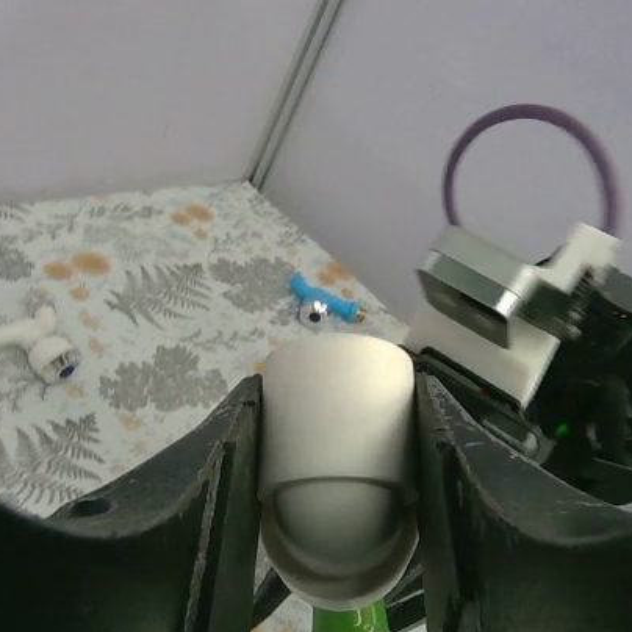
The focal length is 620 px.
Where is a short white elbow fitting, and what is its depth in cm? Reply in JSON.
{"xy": [335, 476], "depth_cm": 11.8}
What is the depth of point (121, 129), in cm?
76.9
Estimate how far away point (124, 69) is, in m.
0.715
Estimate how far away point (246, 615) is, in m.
0.110
